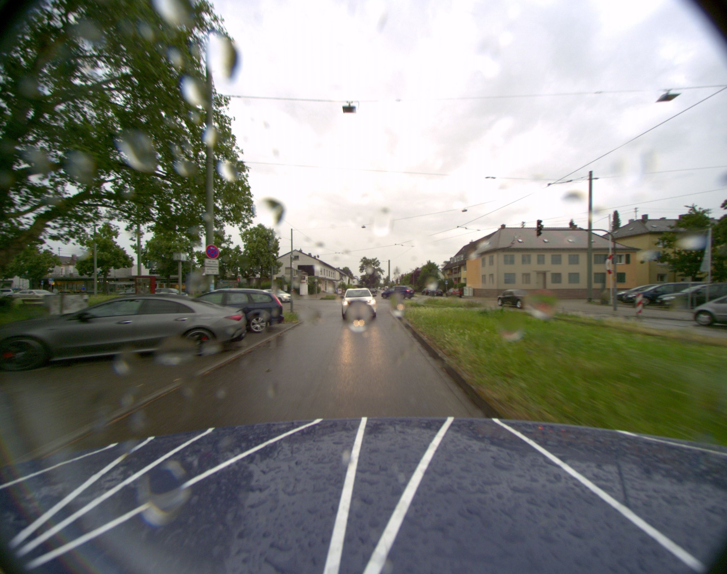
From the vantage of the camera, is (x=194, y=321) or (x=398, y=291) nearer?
(x=194, y=321)

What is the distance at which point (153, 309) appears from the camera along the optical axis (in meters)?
6.52

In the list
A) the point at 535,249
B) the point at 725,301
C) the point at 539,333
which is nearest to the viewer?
the point at 539,333

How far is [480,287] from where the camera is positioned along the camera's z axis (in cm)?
4088

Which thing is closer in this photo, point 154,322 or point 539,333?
point 154,322

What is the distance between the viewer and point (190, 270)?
153ft

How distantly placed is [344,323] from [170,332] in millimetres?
7373

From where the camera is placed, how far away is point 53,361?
4813mm

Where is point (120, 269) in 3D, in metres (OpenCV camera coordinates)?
(-49.48, -4.11, 51.71)

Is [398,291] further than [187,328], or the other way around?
[398,291]

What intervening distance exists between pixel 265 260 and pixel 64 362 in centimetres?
4004

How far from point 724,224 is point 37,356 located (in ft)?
148

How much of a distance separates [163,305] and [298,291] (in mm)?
44279

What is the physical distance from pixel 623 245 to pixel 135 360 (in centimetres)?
5340

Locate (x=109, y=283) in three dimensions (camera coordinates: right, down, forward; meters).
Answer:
(-52.82, -1.29, 52.75)

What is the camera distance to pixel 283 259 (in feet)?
178

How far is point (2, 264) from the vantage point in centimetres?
971

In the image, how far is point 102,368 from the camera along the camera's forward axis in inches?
211

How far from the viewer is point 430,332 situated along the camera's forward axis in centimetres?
745

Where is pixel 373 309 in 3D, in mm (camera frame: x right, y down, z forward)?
(451, 992, 13100)

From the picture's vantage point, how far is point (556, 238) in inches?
1508

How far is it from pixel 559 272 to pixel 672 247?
1557 centimetres

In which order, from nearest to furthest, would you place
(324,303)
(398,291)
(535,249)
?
1. (324,303)
2. (398,291)
3. (535,249)
